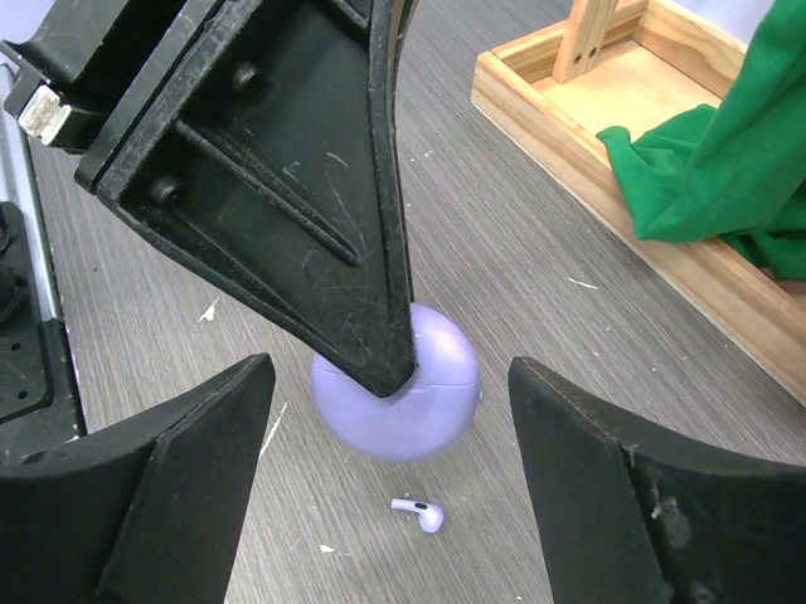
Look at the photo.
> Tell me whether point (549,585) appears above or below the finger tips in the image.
below
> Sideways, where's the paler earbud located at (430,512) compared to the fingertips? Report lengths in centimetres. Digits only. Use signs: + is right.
2
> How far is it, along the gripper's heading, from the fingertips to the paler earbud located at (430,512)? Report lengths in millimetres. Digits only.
13
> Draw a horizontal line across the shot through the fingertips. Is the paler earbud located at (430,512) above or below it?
below
